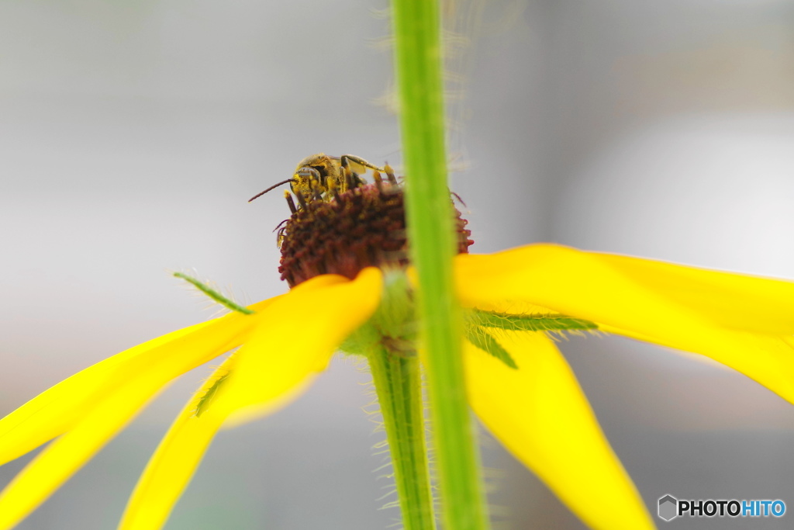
**Question:** How much length does the spiky flower disc have?
**Answer:** 0.015m

**Question:** What's the straight distance from the green sepal near (528, 322) over to the spiky flower disc near (350, 234)?
**Answer:** 0.018m

